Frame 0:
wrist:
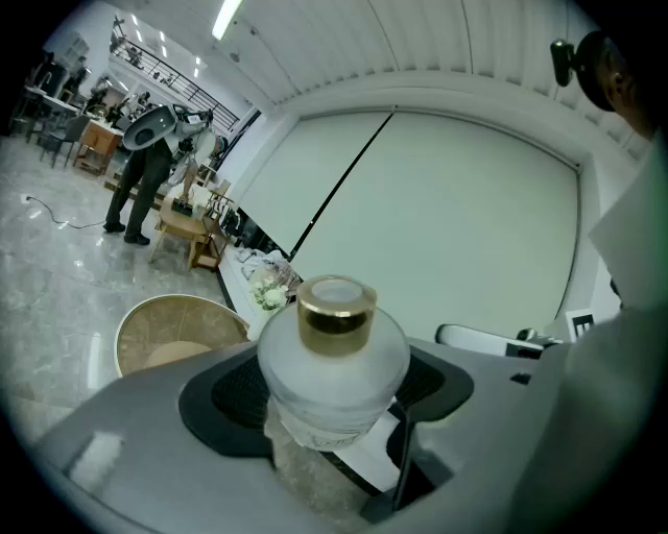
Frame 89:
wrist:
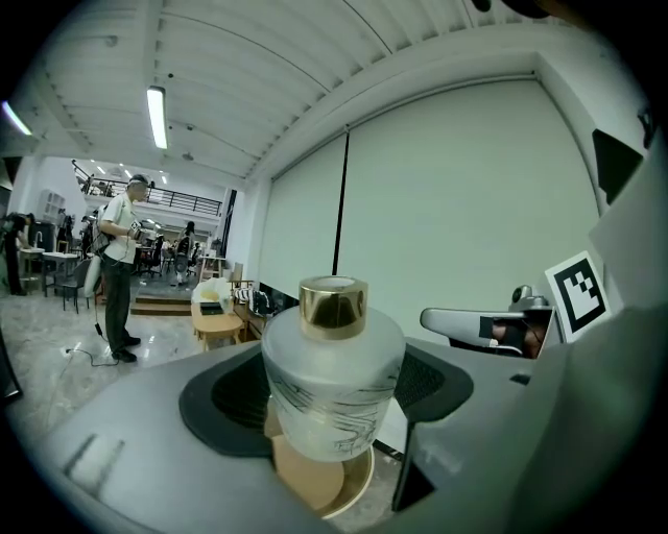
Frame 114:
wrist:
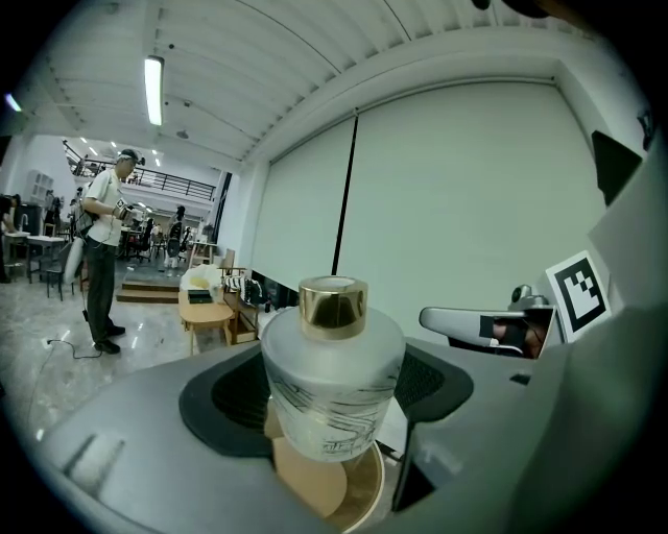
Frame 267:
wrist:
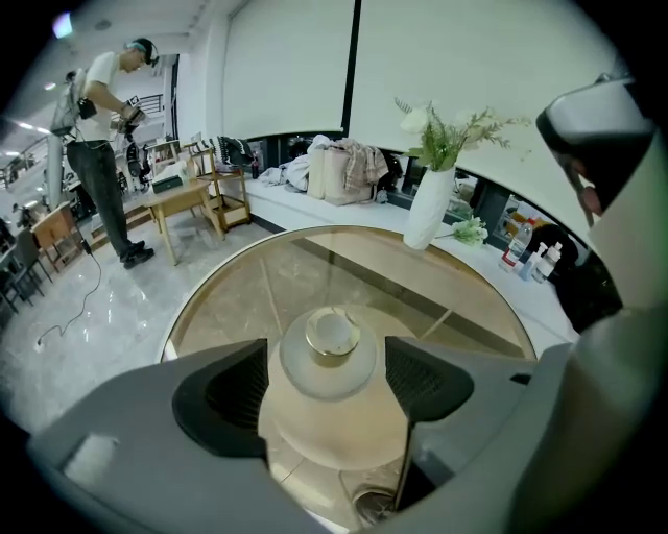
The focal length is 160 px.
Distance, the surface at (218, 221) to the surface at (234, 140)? 0.66 m
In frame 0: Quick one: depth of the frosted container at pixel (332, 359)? 0.07 m
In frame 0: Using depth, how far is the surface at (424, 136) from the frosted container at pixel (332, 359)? 1.63 m
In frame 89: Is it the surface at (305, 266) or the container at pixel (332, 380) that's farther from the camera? the surface at (305, 266)
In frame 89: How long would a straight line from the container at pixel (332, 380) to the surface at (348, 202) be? 1.36 m
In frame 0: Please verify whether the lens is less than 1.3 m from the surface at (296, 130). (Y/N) N
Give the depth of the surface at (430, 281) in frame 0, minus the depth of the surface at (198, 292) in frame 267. 0.58 m
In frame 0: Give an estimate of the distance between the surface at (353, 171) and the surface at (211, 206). 1.53 m
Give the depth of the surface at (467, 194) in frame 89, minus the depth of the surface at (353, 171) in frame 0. -0.57 m
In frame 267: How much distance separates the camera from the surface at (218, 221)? 1.15 m
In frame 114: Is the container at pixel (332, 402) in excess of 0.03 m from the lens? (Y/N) Y
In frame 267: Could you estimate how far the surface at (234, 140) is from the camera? 0.88 m
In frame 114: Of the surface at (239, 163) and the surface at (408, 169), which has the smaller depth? the surface at (408, 169)
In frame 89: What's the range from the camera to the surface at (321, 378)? 0.07 m
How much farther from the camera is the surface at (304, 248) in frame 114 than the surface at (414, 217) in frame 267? 1.18 m
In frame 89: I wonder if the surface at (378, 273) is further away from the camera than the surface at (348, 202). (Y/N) N
